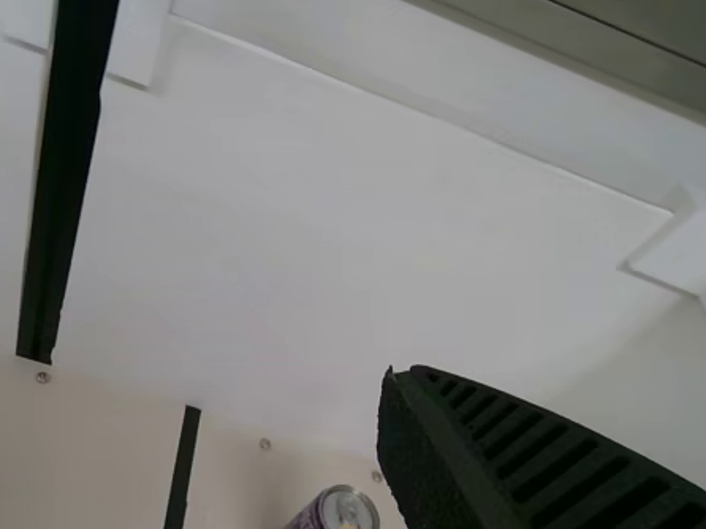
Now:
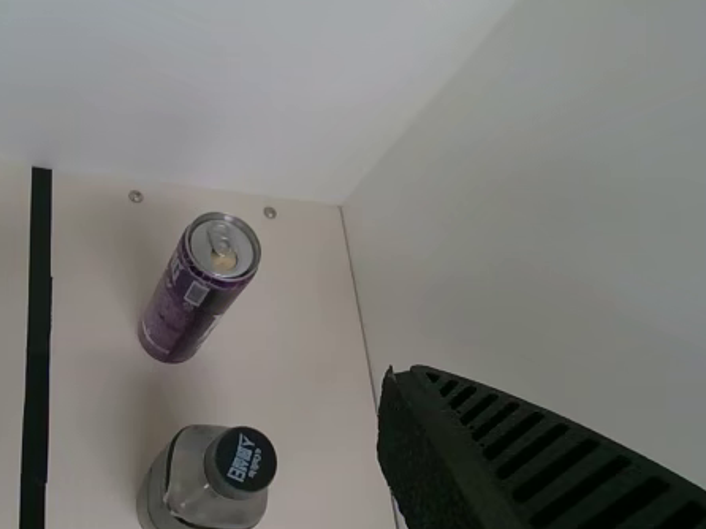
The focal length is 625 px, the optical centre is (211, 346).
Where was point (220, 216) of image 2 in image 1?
[349, 489]
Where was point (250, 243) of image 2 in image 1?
[371, 517]
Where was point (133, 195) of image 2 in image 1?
[263, 442]
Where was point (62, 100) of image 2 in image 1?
[228, 364]
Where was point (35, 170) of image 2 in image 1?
[188, 408]
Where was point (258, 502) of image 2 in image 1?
out of view
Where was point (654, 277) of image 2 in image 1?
out of view
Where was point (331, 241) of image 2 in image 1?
hidden
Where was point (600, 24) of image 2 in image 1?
[686, 394]
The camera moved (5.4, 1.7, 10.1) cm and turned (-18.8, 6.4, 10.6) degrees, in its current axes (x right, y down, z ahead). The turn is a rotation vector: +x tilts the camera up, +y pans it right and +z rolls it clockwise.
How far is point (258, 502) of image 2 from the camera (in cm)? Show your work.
Match in image 1: out of view, so can't triangulate
Depth ≈ 37.5 cm
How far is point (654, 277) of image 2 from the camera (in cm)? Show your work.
Match in image 1: out of view, so can't triangulate
Depth ≈ 35.2 cm
